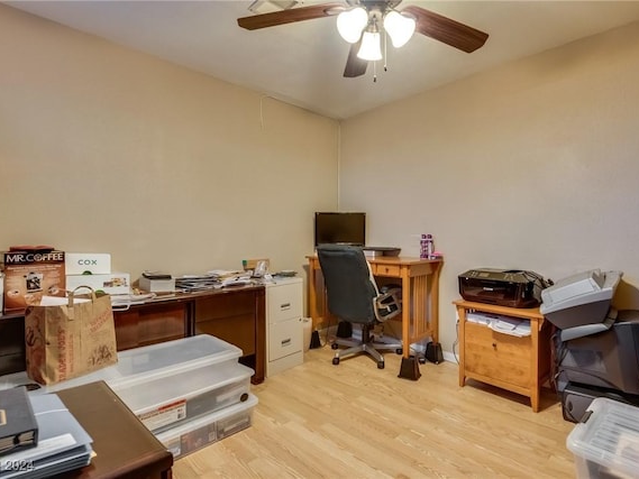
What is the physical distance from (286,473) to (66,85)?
8.42ft

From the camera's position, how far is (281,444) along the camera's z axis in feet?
6.14

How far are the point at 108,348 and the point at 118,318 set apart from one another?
13.4 inches

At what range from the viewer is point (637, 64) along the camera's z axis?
6.92ft

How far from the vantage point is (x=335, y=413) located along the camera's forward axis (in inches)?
85.8

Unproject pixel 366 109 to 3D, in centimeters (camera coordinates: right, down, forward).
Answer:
(49, -135, 363)

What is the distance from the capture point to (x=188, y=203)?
2796 millimetres

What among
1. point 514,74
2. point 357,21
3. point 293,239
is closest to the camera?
point 357,21

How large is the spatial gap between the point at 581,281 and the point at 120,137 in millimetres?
3023

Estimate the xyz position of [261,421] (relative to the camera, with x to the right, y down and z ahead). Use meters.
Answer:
(-0.34, 1.08, 2.10)

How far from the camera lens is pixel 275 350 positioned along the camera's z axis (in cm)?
280

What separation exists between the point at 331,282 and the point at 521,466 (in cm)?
174

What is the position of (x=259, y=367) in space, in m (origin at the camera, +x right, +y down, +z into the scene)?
(-0.44, 0.96, 2.66)

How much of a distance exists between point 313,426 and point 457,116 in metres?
2.63

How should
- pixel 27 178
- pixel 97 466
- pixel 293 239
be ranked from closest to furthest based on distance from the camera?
pixel 97 466 < pixel 27 178 < pixel 293 239

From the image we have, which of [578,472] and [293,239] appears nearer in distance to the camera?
[578,472]

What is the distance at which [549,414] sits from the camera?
2.12 m

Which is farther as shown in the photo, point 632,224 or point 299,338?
point 299,338

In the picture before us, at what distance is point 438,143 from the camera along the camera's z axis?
3.10 m

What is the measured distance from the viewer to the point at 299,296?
3001 mm

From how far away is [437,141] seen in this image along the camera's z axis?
3.11m

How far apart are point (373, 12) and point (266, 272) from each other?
82.7 inches

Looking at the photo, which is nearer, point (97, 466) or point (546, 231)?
point (97, 466)
